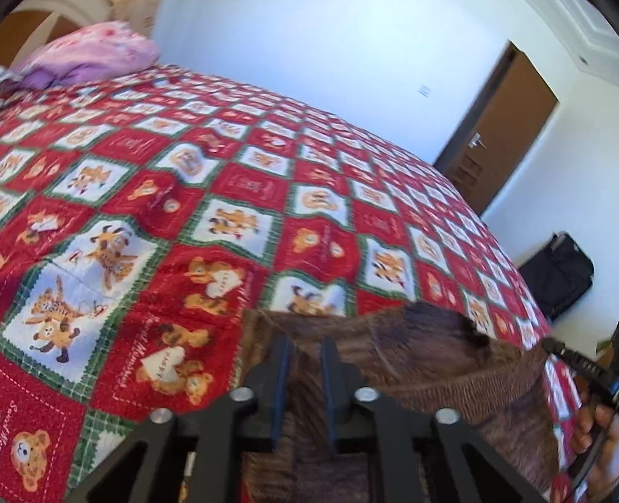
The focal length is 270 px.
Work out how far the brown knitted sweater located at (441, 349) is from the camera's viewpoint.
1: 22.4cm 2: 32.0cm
1
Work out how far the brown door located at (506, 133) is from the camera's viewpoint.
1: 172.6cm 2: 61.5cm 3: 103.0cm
1
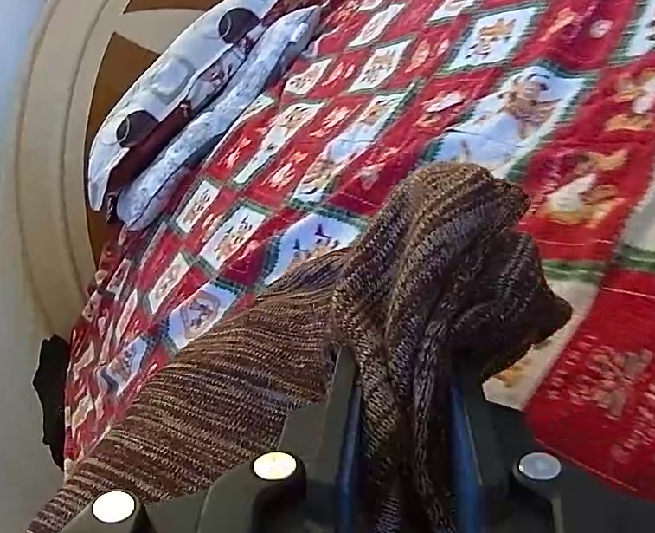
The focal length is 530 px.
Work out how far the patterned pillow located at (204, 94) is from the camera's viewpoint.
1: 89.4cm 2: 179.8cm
1
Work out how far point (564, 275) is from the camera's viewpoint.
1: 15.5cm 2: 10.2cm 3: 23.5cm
3
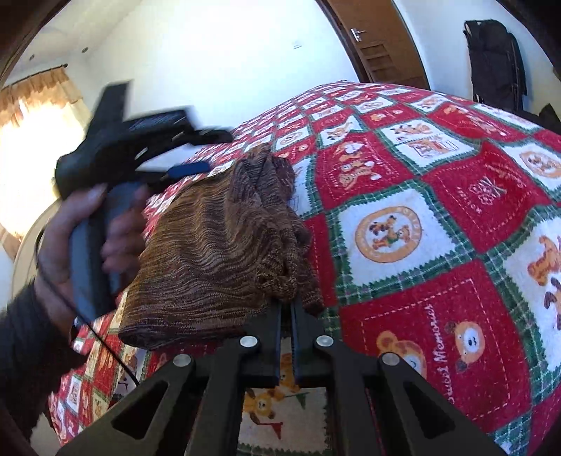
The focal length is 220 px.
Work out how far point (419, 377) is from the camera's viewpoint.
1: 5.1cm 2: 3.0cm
1
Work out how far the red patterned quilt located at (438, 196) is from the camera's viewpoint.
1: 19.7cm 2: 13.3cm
2
